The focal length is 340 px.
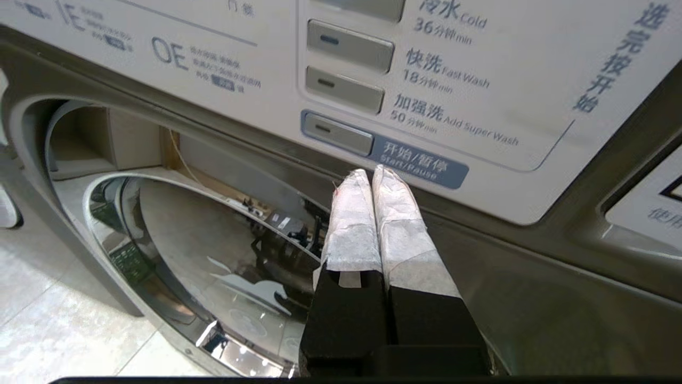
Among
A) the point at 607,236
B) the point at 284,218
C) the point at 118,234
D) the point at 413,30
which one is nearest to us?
the point at 413,30

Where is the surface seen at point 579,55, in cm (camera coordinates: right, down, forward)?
(5.9, -3.3, 8.4)

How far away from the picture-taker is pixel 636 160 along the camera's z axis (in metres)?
0.098

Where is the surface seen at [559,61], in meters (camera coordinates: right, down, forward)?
(0.055, -0.033, 0.087)

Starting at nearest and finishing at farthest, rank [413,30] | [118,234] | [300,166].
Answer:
[413,30] < [300,166] < [118,234]

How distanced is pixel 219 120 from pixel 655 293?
0.633 ft

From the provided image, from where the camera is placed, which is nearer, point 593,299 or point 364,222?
point 364,222

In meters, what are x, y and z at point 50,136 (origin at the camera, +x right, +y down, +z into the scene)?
(-0.241, -0.045, 0.285)

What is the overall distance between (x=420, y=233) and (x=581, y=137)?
0.179 feet

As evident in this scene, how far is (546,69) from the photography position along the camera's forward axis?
8.9 cm

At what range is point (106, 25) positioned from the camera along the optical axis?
0.470ft

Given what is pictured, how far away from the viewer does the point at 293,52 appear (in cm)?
11.5

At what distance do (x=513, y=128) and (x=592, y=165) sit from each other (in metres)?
0.027

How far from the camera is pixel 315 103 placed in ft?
0.415

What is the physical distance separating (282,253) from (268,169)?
106 mm

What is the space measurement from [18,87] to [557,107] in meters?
0.308

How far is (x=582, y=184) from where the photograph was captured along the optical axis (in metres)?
0.109

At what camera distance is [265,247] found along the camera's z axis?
264 millimetres

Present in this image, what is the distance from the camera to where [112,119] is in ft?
0.744

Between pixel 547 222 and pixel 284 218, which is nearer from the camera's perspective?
pixel 547 222

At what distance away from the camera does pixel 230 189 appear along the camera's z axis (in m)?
0.212

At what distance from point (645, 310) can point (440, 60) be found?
136 millimetres

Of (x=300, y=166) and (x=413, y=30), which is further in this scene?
(x=300, y=166)
